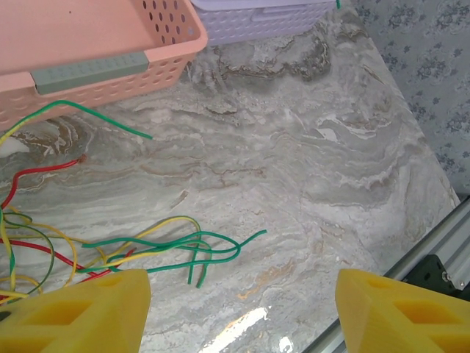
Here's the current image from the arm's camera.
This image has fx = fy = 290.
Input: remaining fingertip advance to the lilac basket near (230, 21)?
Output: 11.6 inches
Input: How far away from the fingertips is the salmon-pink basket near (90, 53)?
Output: 11.6 inches
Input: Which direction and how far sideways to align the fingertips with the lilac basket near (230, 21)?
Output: Left by 0.5 inches
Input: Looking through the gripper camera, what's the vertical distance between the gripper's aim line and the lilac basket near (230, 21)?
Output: Up by 3.5 inches
